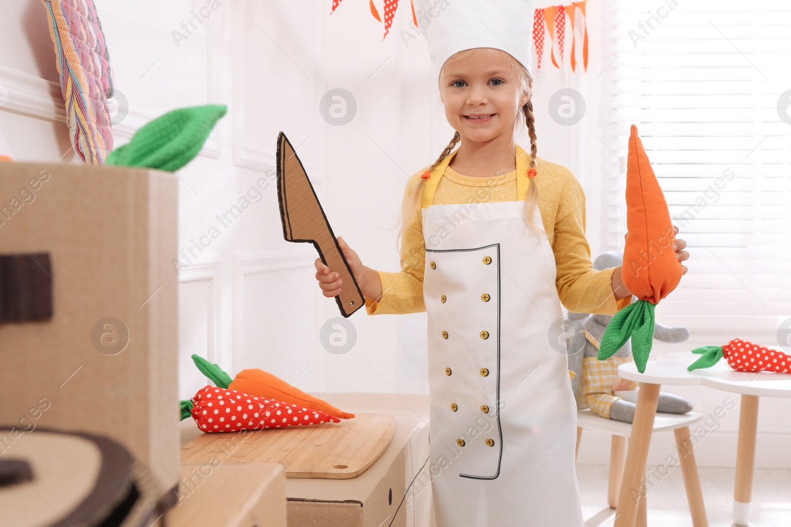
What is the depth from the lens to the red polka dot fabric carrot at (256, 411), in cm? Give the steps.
Opposite edges: (190, 416), (337, 417)
Actual size across the view: about 22.6 cm
Apparent size = sqrt((337 - 190)^2 + (417 - 416)^2) = 147 px
Focal length: about 620 px
Depth = focal length * actual size / apparent size = 620 * 22.6 / 147 = 95.3 cm
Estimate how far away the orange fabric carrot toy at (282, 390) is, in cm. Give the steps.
Opposite edges: (209, 377), (353, 414)
Actual size across the view: about 24.8 cm
Apparent size = sqrt((353 - 209)^2 + (414 - 377)^2) = 149 px
Depth = focal length * actual size / apparent size = 620 * 24.8 / 149 = 103.2 cm
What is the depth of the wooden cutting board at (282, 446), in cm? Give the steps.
Opposite edges: (182, 462), (393, 435)
Actual size across the view: about 30.3 cm
Apparent size = sqrt((393 - 182)^2 + (462 - 435)^2) = 213 px
Depth = focal length * actual size / apparent size = 620 * 30.3 / 213 = 88.2 cm
